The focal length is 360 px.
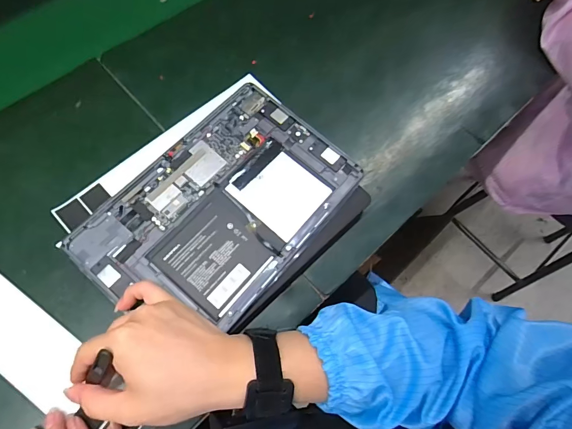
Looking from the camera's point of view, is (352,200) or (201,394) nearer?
(201,394)

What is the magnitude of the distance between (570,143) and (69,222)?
0.755 meters

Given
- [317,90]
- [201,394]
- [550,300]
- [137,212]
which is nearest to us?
[201,394]

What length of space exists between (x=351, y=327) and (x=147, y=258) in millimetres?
193

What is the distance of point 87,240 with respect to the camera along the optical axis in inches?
13.12

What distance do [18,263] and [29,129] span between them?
150 mm

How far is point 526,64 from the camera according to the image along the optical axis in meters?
0.489

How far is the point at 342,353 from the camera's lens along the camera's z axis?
28.3 centimetres

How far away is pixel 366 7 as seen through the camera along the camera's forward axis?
505mm

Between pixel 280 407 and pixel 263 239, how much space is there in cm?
14.5

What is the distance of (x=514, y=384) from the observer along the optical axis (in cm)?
27.4

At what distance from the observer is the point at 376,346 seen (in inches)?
11.48

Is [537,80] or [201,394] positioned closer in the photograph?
[201,394]

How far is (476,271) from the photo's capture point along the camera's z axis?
1.100 metres

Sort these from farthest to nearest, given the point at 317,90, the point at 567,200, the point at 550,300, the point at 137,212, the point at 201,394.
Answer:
1. the point at 550,300
2. the point at 567,200
3. the point at 317,90
4. the point at 137,212
5. the point at 201,394

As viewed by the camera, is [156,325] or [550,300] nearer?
[156,325]

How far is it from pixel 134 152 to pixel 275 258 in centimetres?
19.9

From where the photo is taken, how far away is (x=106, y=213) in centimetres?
34.6

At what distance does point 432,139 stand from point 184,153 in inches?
11.20

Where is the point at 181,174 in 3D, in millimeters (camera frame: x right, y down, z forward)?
(-106, -41, 367)

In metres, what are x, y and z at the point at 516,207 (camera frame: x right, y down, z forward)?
(0.475, -0.015, 0.749)

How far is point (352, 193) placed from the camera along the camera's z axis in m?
0.370

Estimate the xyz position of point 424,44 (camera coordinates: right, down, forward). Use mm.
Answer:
(192, -237, 506)
